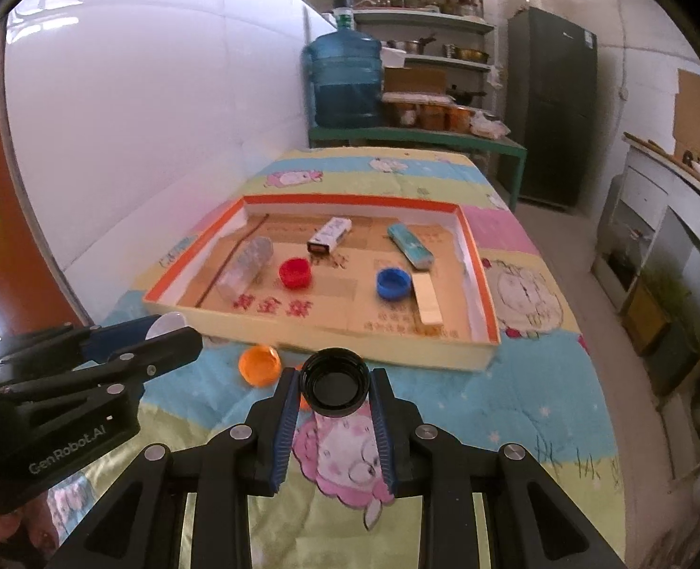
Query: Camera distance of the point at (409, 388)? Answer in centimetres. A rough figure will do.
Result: 19 cm
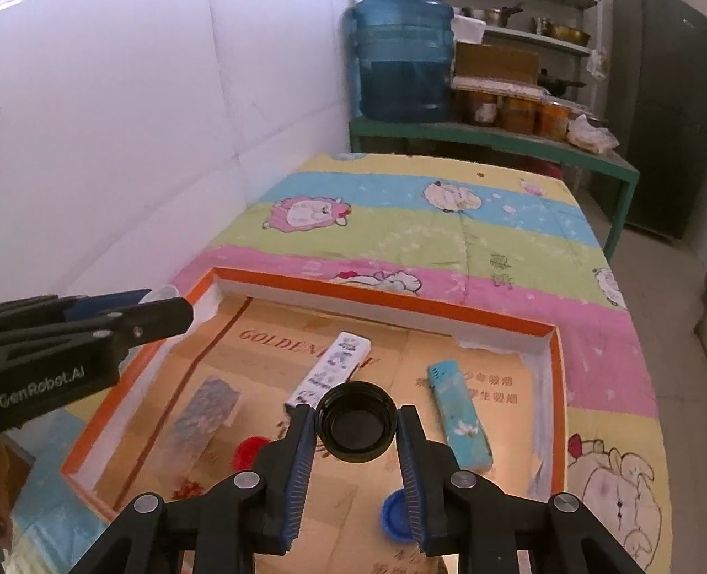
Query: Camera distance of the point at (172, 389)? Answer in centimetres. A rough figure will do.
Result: 23 cm
